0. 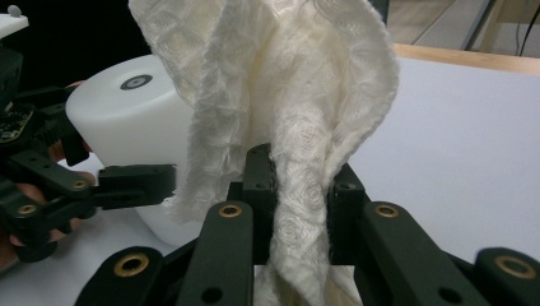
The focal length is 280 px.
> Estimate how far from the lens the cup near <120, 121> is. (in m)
0.143
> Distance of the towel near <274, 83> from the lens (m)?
0.093
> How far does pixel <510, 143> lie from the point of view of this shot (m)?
0.239
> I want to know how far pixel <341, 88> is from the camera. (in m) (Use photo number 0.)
0.089
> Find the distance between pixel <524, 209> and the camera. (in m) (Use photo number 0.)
0.192
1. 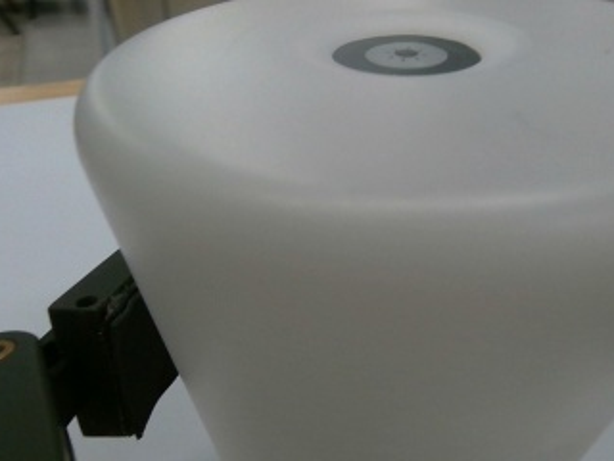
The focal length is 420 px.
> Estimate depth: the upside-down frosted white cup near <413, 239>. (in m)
0.043
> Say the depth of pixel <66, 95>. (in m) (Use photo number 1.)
0.373
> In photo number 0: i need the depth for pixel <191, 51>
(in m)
0.096
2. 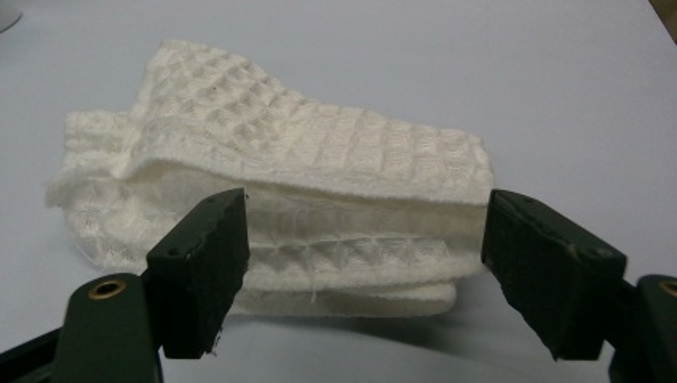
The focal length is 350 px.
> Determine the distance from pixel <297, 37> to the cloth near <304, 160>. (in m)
0.179
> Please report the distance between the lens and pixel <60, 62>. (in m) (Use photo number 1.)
2.256
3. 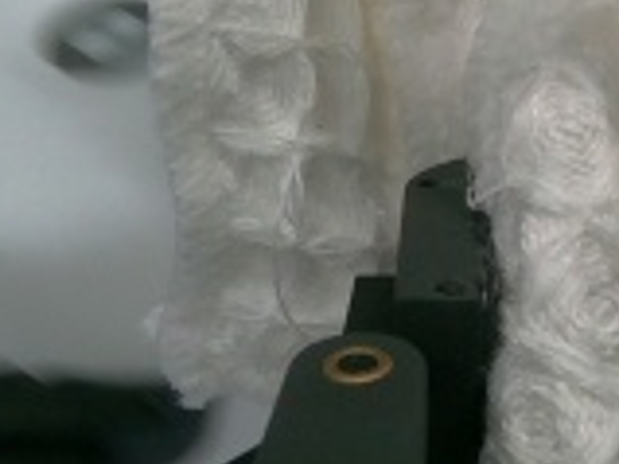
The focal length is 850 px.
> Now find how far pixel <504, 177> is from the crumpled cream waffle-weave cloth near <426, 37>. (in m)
0.022
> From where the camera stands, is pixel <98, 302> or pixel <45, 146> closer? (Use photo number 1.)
pixel <98, 302>
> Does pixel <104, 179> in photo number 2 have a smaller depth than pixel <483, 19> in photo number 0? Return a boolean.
true
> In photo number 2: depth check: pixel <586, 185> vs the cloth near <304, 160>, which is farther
pixel <586, 185>
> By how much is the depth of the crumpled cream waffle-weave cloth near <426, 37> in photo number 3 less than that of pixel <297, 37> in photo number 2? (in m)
0.157
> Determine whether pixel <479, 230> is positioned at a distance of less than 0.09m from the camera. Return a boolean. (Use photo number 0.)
false
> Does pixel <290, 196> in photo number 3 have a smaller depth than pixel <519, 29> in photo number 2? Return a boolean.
true
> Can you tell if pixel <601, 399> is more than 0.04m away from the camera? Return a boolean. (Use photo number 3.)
true
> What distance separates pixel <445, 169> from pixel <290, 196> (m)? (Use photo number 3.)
0.019
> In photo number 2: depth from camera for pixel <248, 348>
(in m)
0.122
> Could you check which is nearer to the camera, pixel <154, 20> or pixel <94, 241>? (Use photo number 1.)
pixel <94, 241>
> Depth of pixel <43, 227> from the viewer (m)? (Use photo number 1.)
0.222
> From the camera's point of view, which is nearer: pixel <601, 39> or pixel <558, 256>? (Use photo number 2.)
pixel <558, 256>
